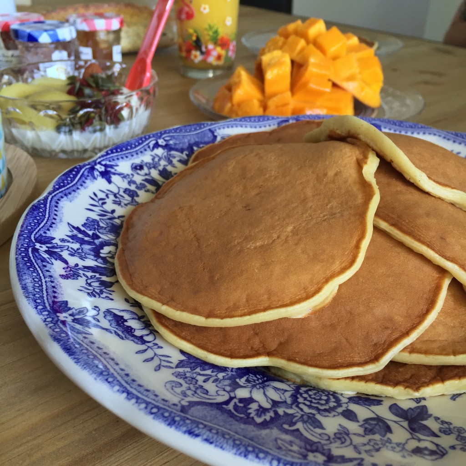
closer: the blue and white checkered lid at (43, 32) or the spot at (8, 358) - The spot at (8, 358).
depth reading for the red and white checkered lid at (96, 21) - 74.5 centimeters.
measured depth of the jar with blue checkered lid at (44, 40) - 68.5 centimeters.
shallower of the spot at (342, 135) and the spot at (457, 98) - The spot at (342, 135).
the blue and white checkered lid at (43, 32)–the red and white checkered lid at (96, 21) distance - 8.0 centimeters.
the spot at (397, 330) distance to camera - 42.1 centimeters.
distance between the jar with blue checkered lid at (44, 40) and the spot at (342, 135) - 35.1 centimeters.
